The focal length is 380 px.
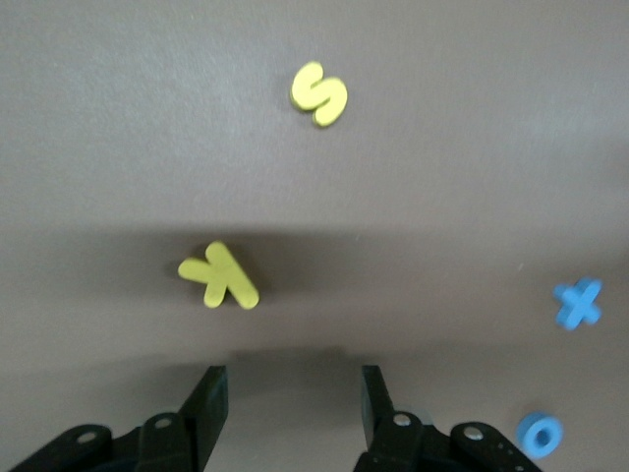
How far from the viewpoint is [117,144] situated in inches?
6.17

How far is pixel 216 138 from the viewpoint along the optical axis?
16.4cm

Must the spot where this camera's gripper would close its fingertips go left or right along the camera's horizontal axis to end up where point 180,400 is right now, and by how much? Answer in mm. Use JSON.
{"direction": "left", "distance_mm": 54}

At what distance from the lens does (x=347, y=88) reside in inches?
6.82

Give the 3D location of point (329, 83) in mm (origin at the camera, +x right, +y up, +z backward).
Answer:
(5, 68, -164)

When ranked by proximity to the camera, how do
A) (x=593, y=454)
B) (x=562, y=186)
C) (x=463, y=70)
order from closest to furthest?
(x=463, y=70)
(x=562, y=186)
(x=593, y=454)

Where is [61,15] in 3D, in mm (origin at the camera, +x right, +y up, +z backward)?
(-99, 87, -146)

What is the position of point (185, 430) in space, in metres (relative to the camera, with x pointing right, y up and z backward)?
(-0.039, -0.056, -0.111)

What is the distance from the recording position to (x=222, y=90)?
0.162 metres

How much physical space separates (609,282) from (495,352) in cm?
8.2

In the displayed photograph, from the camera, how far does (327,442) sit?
19.8 centimetres

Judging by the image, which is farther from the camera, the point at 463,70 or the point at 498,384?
the point at 498,384

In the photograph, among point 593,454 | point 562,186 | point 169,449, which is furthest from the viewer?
point 593,454

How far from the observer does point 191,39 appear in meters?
0.157

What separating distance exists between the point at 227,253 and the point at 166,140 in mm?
54

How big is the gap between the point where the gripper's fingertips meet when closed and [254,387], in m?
0.031

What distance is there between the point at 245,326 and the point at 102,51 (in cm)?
13.0

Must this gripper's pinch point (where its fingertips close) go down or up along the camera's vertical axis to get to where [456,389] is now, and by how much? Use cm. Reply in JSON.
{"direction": "down", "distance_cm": 2.1}

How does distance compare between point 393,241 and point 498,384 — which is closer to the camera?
point 393,241

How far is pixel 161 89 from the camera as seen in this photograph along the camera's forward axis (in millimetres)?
157

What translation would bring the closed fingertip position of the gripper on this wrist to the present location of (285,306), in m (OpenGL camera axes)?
(-0.005, 0.031, -0.018)

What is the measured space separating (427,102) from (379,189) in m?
0.047

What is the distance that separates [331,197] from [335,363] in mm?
83

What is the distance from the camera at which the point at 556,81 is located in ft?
0.640

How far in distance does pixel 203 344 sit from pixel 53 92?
0.122 metres

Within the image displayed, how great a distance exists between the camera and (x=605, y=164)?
8.24 inches

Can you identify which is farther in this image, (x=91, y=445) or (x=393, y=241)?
(x=393, y=241)
